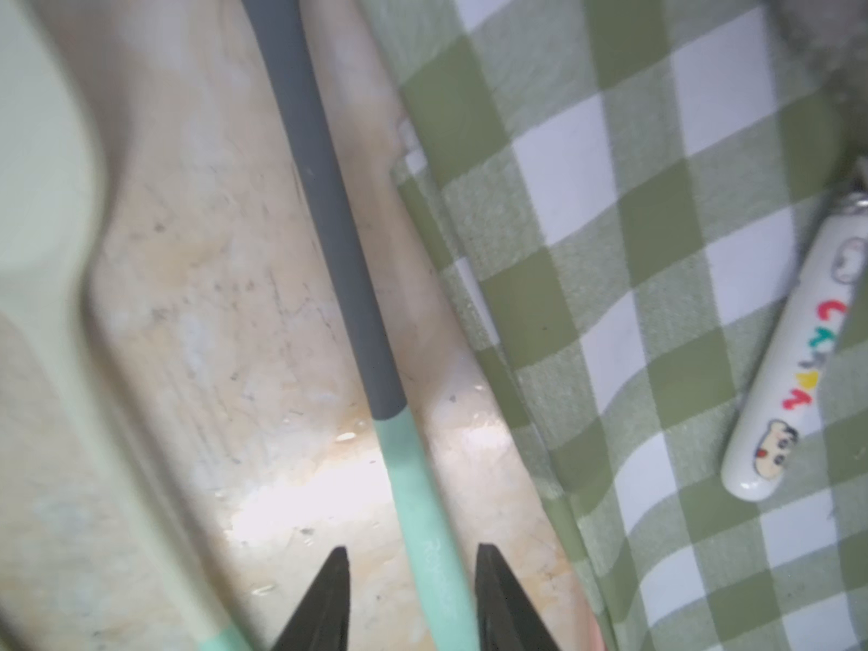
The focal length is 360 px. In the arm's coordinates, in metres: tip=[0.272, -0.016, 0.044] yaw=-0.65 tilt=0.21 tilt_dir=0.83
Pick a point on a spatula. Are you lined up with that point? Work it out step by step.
Spatula: pixel (1, 154)
Where the gripper would land: (417, 490)
Offset right in the image ≈ -0.111 m
Offset up in the image ≈ 0.095 m
Image right, in the arm's axes = (cos(yaw), sin(yaw)) = (cos(-0.65), sin(-0.65)) = (0.796, -0.605)
Image up, in the arm's axes = (-sin(yaw), cos(yaw)) = (0.605, 0.796)
Move = offset right × image right + offset up × image up = -0.111 × (0.796, -0.605) + 0.095 × (0.605, 0.796) = (-0.031, 0.143) m
Target = tip + move = (0.272, -0.016) + (-0.031, 0.143) = (0.241, 0.127) m
Length of the move = √((-0.031)² + 0.143²) = 0.146 m
Lined up (within 0.02 m)? 0.146 ≥ 0.02, so no
